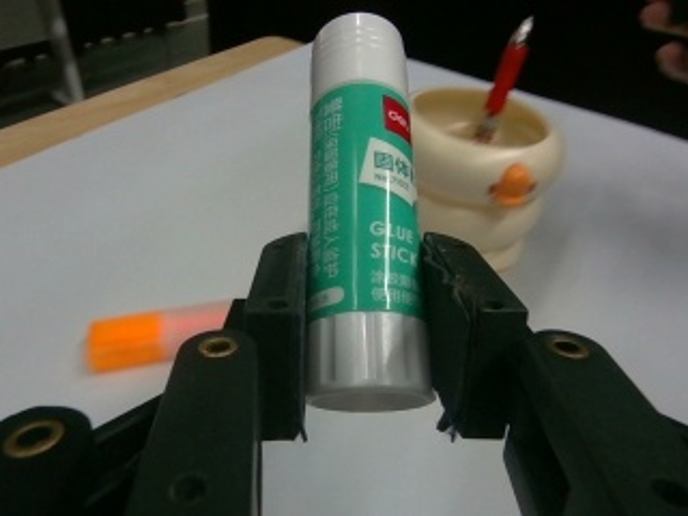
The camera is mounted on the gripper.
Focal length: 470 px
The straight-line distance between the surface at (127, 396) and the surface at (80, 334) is 5.0cm.
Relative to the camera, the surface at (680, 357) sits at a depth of 28.4cm.
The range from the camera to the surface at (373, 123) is 9.7cm.
